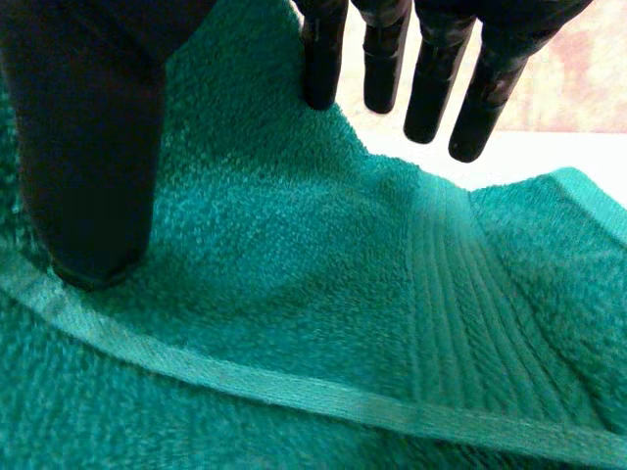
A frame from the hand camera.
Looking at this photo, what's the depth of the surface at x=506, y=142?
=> ~18.1 inches
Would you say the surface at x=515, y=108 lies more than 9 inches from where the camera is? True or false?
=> True
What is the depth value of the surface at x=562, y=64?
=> ~18.9 inches
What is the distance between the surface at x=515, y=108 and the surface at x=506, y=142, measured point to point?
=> ~4.2 inches
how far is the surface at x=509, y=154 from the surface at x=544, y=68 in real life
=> ~7.5 inches
